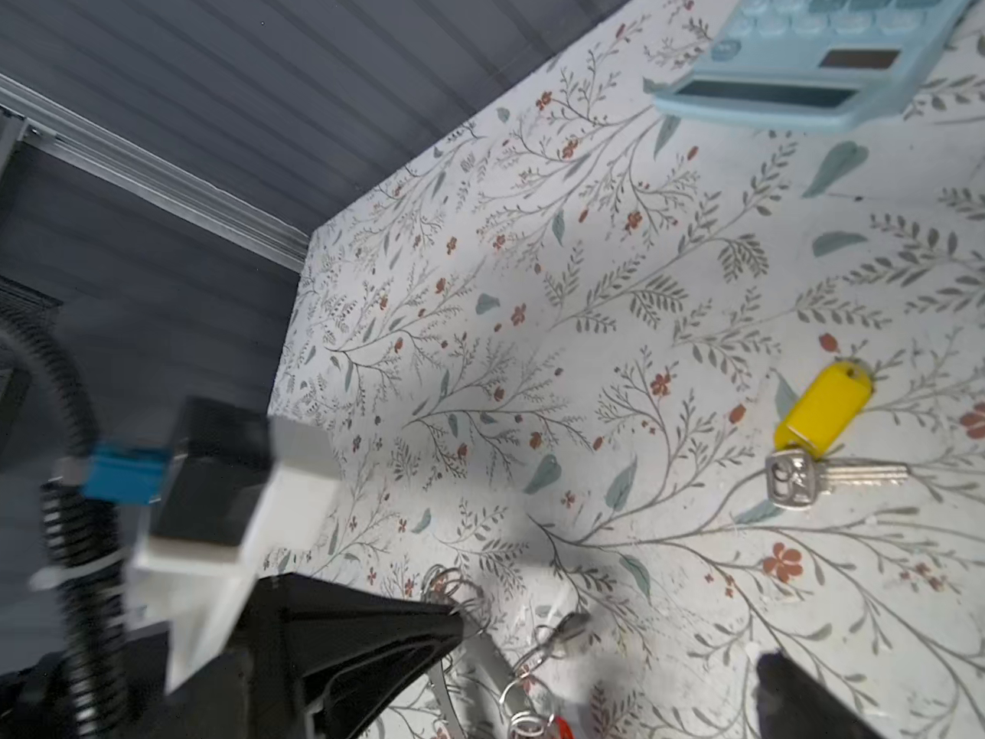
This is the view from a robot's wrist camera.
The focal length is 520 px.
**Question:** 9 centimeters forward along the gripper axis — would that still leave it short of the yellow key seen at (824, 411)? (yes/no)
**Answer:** yes

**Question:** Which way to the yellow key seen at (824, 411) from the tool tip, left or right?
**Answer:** That's right.

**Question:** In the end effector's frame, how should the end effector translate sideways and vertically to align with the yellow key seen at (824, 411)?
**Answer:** The gripper should go 14.6 centimeters to the right and 2.4 centimeters down.

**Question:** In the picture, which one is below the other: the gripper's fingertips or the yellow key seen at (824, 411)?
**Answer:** The gripper's fingertips appear below the yellow key seen at (824, 411) in the picture.

